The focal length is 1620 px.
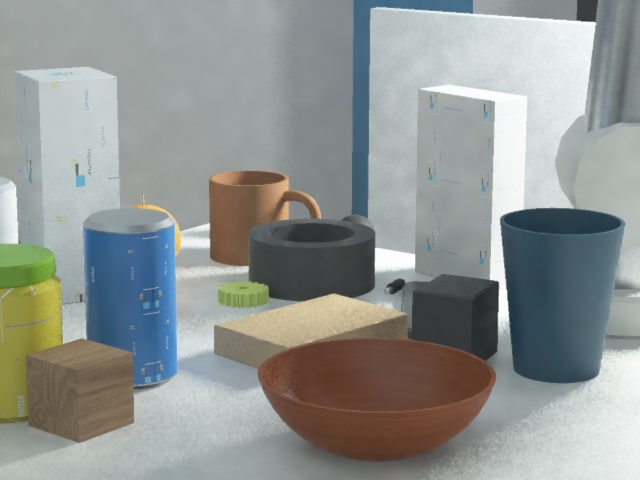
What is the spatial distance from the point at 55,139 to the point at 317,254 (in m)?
0.242

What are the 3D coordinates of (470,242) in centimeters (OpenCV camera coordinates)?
(13.4, 0.2, 144.3)

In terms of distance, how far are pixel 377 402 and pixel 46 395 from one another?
0.739ft

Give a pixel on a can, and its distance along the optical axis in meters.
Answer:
(133, 289), 1.153 meters

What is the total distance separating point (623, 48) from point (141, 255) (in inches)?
16.48

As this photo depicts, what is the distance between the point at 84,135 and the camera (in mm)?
1368

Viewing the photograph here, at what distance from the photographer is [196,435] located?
1083 millimetres

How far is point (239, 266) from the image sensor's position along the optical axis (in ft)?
4.992

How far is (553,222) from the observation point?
123.9 centimetres

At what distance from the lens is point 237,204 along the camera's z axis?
4.954 feet

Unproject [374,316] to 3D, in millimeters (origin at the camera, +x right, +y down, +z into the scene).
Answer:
(43, 60, 1275)

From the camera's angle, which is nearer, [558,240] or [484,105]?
[558,240]

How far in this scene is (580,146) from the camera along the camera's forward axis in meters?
1.302

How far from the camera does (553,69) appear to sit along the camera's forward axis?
1769 millimetres

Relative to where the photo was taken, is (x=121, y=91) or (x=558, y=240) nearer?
(x=558, y=240)

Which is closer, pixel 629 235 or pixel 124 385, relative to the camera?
pixel 124 385

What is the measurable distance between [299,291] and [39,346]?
1.154ft

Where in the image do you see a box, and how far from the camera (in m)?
(467,179), 1.434 m

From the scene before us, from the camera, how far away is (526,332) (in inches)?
46.87
